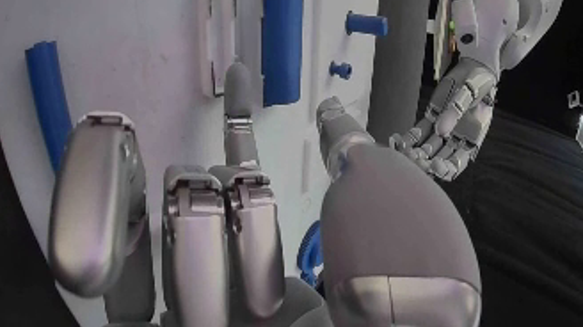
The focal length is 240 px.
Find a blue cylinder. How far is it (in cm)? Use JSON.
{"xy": [283, 9], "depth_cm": 13.3}
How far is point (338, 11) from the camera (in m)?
0.220
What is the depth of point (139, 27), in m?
0.103
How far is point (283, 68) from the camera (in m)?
0.146
